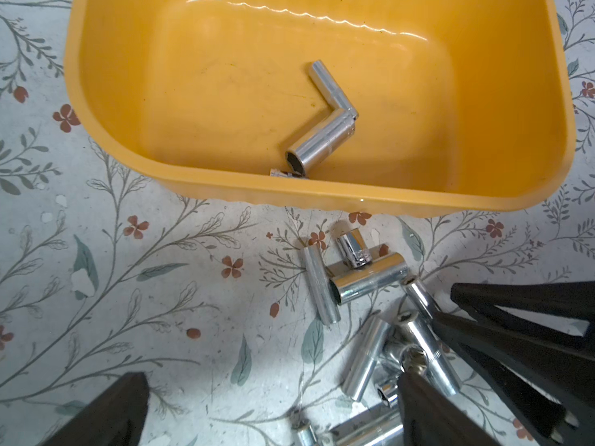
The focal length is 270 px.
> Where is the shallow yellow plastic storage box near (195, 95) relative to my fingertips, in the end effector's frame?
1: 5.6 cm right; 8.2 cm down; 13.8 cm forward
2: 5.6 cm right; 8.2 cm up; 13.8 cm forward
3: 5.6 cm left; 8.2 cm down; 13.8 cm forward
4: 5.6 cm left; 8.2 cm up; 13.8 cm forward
4: 5.6 cm left; 8.2 cm up; 13.8 cm forward
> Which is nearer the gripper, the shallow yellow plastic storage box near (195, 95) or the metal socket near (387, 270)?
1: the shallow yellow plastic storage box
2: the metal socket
2: the metal socket
